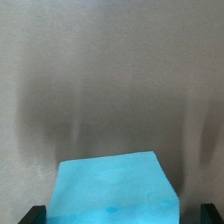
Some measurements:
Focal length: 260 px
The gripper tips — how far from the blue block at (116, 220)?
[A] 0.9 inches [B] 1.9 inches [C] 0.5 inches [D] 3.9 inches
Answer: [B] 1.9 inches
